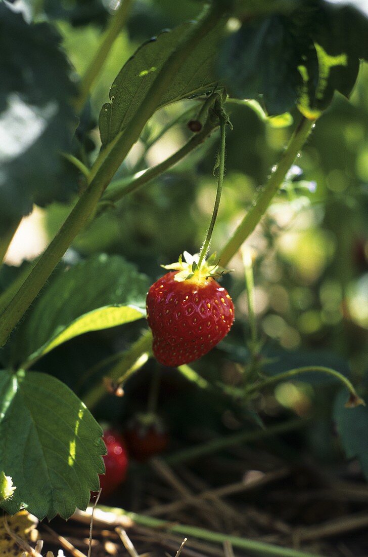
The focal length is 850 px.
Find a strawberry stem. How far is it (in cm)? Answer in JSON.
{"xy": [218, 191], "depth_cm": 27.0}
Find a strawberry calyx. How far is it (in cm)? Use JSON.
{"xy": [196, 268], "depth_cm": 29.0}
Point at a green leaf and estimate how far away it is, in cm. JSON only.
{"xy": [82, 305], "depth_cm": 34.4}
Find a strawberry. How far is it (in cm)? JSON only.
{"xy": [188, 311], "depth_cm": 28.7}
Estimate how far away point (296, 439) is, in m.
0.46
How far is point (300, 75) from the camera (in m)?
0.26
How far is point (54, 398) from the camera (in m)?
0.30
